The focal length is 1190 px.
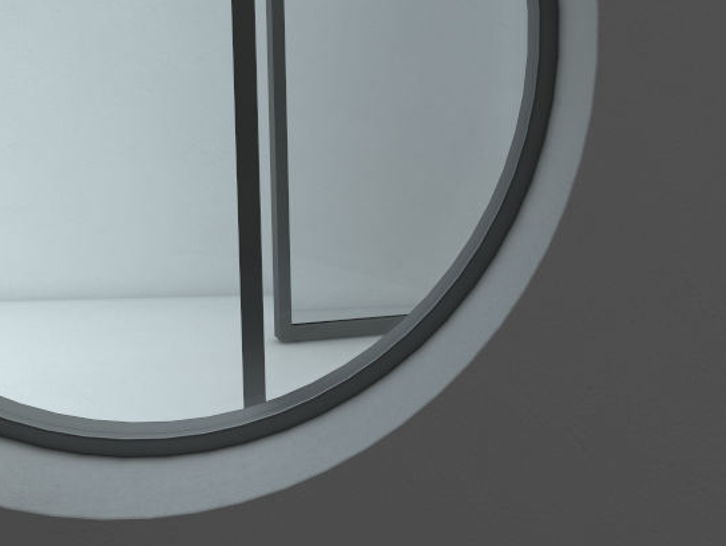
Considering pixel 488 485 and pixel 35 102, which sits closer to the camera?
pixel 488 485

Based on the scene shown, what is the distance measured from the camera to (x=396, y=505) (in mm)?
1883

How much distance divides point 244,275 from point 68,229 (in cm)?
405

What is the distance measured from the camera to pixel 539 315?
1839mm

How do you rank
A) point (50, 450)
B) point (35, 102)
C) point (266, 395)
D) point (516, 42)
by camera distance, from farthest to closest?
1. point (516, 42)
2. point (266, 395)
3. point (35, 102)
4. point (50, 450)

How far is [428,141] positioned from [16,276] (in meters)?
29.1

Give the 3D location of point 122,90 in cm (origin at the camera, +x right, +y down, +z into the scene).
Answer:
(-446, -338, 2168)

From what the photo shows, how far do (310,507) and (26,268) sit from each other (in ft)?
67.6

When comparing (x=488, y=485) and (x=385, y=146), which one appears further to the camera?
(x=385, y=146)

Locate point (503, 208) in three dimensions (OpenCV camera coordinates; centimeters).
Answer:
(24, -11, 207)

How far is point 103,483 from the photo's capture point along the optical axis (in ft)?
6.53

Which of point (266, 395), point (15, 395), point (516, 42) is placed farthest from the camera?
point (516, 42)

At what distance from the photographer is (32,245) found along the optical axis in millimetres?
21574

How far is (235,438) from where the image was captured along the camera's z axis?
2.12 meters

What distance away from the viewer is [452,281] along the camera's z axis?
2098 mm

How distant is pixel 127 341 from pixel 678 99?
20.0 m

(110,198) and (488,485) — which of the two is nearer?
(488,485)

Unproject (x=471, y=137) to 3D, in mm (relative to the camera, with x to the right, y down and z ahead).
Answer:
(4406, -5547, 48516)

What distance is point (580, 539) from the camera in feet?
6.27

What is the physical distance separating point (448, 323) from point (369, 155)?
1847 inches

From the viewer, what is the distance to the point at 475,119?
48.4 meters

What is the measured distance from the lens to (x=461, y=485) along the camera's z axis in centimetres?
188

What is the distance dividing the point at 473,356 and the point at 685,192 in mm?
405
